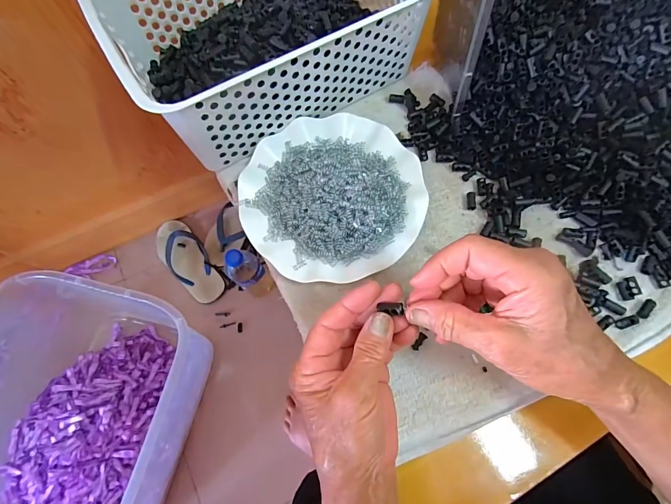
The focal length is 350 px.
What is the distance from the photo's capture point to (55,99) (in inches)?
20.67

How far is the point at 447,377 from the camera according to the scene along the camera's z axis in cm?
31.7

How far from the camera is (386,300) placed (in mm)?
255

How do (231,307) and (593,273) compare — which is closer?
(593,273)

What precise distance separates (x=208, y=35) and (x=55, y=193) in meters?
0.522

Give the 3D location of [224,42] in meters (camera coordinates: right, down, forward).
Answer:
(-0.108, -0.204, 0.346)

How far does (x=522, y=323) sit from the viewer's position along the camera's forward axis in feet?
0.675

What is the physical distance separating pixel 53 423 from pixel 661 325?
955 millimetres

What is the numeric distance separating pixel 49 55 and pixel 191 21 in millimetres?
219

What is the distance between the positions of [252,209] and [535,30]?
335mm

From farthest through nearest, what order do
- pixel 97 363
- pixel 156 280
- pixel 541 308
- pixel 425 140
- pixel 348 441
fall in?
pixel 156 280, pixel 97 363, pixel 425 140, pixel 348 441, pixel 541 308

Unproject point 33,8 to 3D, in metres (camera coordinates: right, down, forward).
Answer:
(-0.360, -0.290, 0.422)

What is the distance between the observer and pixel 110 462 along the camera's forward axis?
66.1 centimetres

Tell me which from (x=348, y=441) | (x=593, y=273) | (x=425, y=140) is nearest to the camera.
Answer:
(x=348, y=441)

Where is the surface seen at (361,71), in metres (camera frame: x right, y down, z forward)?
(0.028, -0.191, 0.377)

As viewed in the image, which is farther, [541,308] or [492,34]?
[492,34]

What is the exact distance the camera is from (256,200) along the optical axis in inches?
14.15

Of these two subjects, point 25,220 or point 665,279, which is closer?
point 665,279

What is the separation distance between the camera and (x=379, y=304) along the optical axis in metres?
0.256

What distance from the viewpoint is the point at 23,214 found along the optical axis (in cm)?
66.4

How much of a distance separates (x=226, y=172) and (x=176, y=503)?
673 millimetres

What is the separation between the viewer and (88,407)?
2.258 feet

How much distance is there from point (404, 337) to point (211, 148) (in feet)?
0.842
